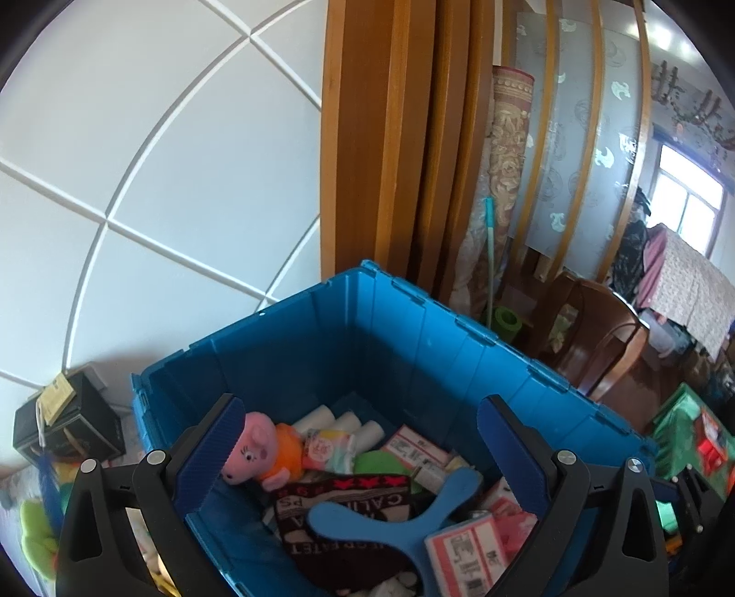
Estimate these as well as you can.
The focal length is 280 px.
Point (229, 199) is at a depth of 485 millimeters.
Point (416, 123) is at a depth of 484 millimeters.
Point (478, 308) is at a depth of 1174 millimeters.
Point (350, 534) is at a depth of 282 millimeters.
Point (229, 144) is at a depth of 420 millimeters.
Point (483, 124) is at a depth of 622 millimeters.
